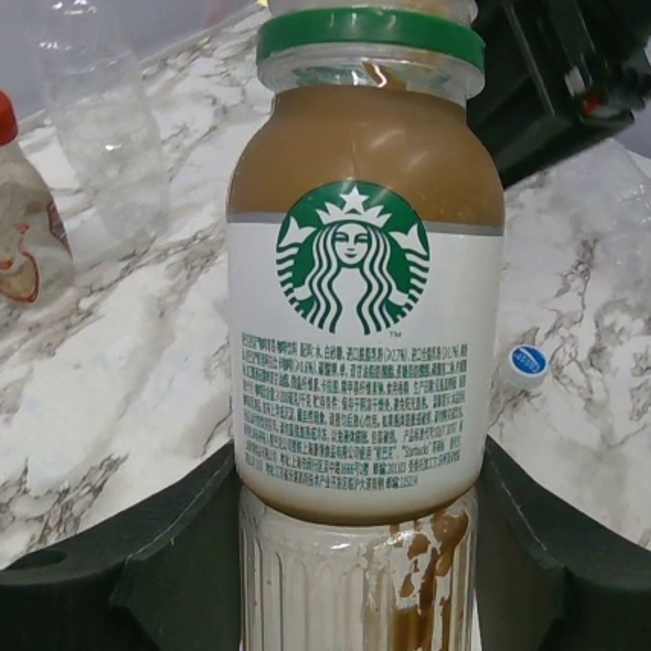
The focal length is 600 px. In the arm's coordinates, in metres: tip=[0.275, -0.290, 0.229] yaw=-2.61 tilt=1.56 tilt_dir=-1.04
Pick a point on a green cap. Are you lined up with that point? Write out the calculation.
Green cap: at (383, 26)
Going straight down, the gripper lands at: (363, 449)
Gap right in the picture ~ -0.002 m
Gap up in the picture ~ 0.019 m
Picture right, in the arm's axes = (cos(yaw), sin(yaw)) = (cos(-2.61), sin(-2.61)) = (-0.862, -0.507)
Picture up, in the arm's axes = (-sin(yaw), cos(yaw)) = (0.507, -0.862)
Move = gap right * picture right + gap up * picture up = -0.002 * (-0.862, -0.507) + 0.019 * (0.507, -0.862) = (0.011, -0.015) m
Target = tip + move = (0.275, -0.290) + (0.011, -0.015) = (0.286, -0.305) m
Length of the move = sqrt(0.011**2 + (-0.015)**2) = 0.019 m
Lined up (within 0.02 m)? 0.019 < 0.02, so yes
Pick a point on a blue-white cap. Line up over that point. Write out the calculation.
Blue-white cap: at (526, 369)
Going straight down, the gripper lands at: (363, 449)
Gap right in the picture ~ 0.119 m
Gap up in the picture ~ 0.191 m
Picture right, in the arm's axes = (cos(yaw), sin(yaw)) = (cos(-2.61), sin(-2.61)) = (-0.862, -0.507)
Picture up, in the arm's axes = (-sin(yaw), cos(yaw)) = (0.507, -0.862)
Move = gap right * picture right + gap up * picture up = 0.119 * (-0.862, -0.507) + 0.191 * (0.507, -0.862) = (-0.006, -0.225) m
Target = tip + move = (0.275, -0.290) + (-0.006, -0.225) = (0.269, -0.515) m
Length of the move = sqrt((-0.006)**2 + (-0.225)**2) = 0.225 m
Lined up to begin with (within 0.02 m)? 0.225 >= 0.02, so no
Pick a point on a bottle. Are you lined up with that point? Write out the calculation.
Bottle: at (8, 214)
Going straight down, the gripper lands at: (363, 449)
Gap right in the picture ~ -0.228 m
Gap up in the picture ~ 0.238 m
Picture right, in the arm's axes = (cos(yaw), sin(yaw)) = (cos(-2.61), sin(-2.61)) = (-0.862, -0.507)
Picture up, in the arm's axes = (-sin(yaw), cos(yaw)) = (0.507, -0.862)
Move = gap right * picture right + gap up * picture up = -0.228 * (-0.862, -0.507) + 0.238 * (0.507, -0.862) = (0.317, -0.090) m
Target = tip + move = (0.275, -0.290) + (0.317, -0.090) = (0.592, -0.380) m
Length of the move = sqrt(0.317**2 + (-0.090)**2) = 0.330 m
Lined up (within 0.02 m)? 0.330 >= 0.02, so no
